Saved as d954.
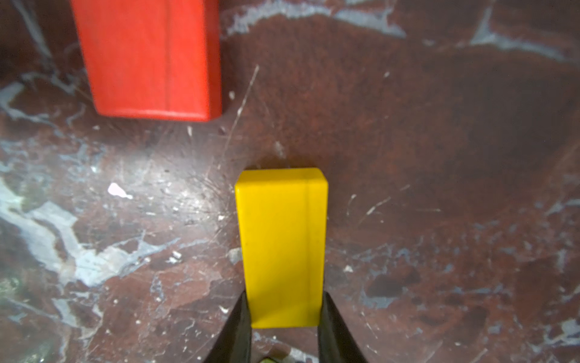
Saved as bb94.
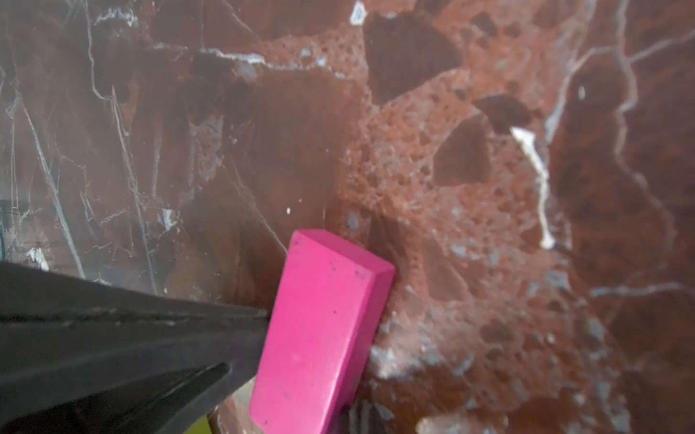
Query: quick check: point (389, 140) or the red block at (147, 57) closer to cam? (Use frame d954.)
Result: The red block at (147, 57).
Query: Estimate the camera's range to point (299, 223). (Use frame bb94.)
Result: 11.1cm.
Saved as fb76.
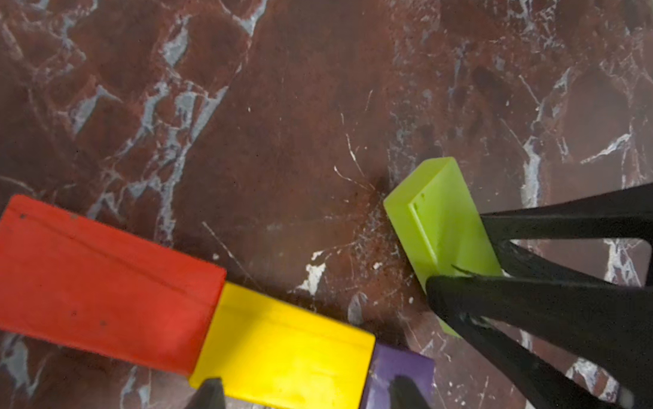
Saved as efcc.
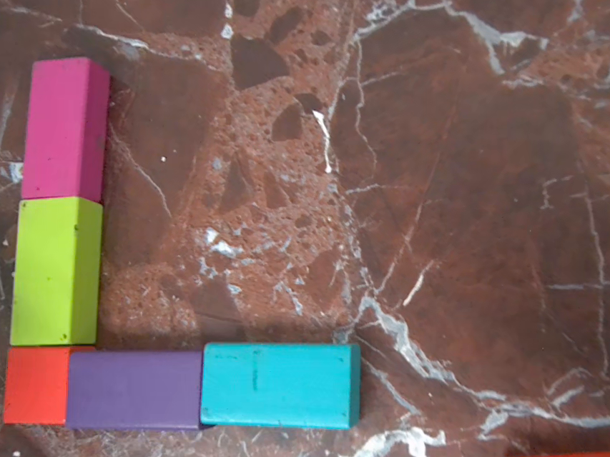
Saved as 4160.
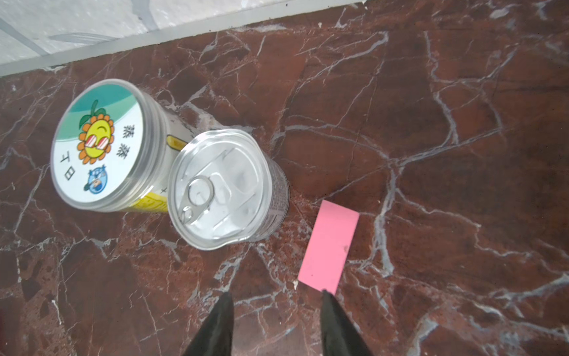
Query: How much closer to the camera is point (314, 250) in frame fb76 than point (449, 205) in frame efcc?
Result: 3.5cm.
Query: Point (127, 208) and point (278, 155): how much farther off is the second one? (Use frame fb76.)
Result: 2.5cm.
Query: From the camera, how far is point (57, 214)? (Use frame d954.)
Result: 7.9cm.
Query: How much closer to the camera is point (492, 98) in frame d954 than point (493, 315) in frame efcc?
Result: 10.5cm.
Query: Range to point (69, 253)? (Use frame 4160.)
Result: 23.8cm.
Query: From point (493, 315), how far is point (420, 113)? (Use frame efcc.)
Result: 8.4cm.
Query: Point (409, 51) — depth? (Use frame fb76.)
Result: 18.1cm.
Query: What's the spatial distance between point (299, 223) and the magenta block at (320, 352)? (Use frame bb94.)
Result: 4.2cm.
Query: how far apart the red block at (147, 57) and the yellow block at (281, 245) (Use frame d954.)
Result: 6.2cm.
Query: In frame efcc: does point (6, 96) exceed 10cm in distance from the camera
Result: Yep.
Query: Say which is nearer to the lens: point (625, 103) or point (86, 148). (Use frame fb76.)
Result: Point (86, 148).
